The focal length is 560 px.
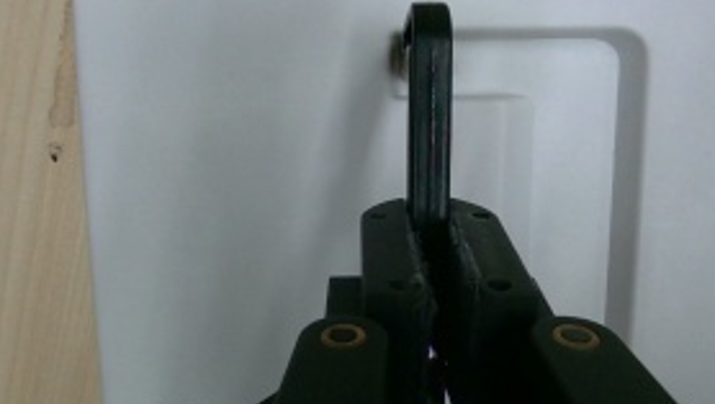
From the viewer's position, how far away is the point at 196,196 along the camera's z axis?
130 millimetres

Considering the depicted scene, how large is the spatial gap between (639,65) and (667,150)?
0.020m

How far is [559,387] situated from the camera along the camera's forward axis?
0.062 meters

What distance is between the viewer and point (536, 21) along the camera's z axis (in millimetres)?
110

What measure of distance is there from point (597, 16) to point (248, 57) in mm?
72

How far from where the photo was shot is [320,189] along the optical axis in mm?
126

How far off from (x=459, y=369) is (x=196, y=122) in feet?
0.263

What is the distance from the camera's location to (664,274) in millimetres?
123

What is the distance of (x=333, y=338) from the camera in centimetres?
7.2

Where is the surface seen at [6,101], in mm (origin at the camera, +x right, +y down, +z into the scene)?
(-112, -32, 180)

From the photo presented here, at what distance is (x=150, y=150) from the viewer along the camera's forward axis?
0.132 meters

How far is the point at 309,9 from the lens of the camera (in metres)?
0.117

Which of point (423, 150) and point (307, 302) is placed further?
point (307, 302)

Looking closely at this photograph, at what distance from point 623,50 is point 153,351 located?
12.9 cm

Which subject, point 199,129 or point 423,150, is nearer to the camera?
point 423,150

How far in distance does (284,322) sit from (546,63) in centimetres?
8.3

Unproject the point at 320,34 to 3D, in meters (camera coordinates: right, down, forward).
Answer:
(-0.008, -0.035, 0.118)

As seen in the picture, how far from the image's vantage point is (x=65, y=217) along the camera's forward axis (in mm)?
183

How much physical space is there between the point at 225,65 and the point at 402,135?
41 millimetres

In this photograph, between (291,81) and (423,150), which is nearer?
(423,150)

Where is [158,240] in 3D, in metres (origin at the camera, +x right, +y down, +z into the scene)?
(-0.050, 0.010, 0.141)
